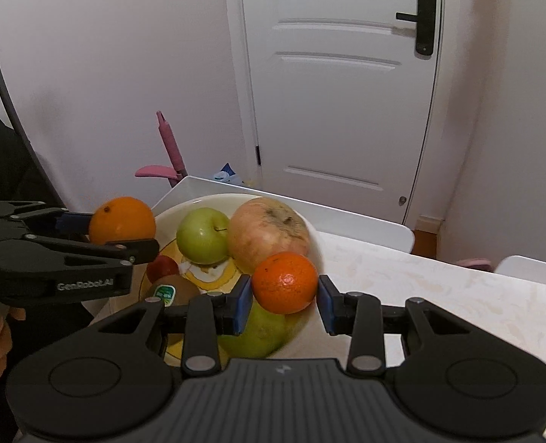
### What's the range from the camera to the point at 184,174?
Roughly 50.9 cm

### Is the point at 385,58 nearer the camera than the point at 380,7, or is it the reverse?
The point at 380,7

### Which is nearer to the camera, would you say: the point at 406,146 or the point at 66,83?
The point at 66,83

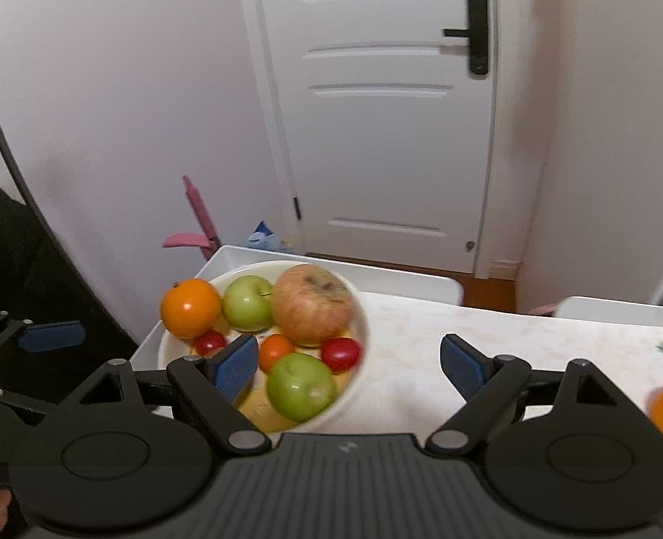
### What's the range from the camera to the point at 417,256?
Roughly 143.1 cm

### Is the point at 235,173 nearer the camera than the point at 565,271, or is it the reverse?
The point at 565,271

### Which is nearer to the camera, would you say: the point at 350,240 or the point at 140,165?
The point at 140,165

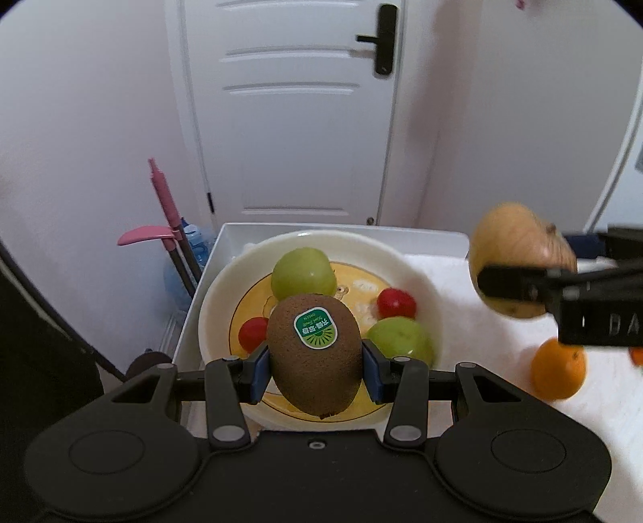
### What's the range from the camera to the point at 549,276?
Roughly 9.5 cm

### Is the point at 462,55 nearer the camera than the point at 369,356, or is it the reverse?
The point at 369,356

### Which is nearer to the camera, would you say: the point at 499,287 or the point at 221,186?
The point at 499,287

